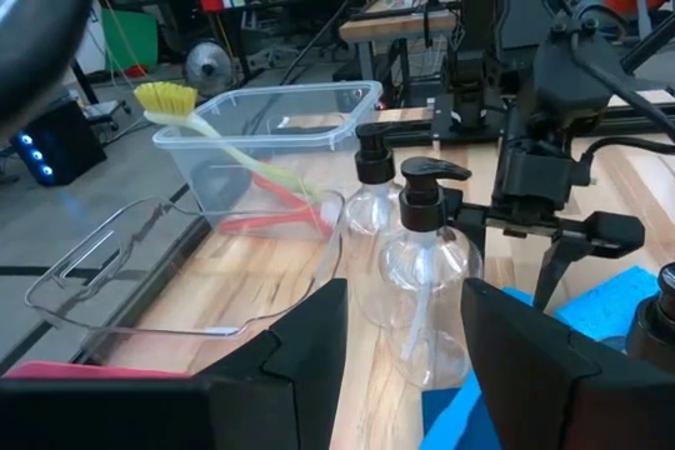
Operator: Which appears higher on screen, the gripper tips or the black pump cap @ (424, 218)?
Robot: the black pump cap @ (424, 218)
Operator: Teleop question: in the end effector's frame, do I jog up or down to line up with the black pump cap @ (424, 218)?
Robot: down
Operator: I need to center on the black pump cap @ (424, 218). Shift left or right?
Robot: right
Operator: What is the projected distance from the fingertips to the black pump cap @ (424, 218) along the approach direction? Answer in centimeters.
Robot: 14.6
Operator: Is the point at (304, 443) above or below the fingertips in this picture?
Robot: below
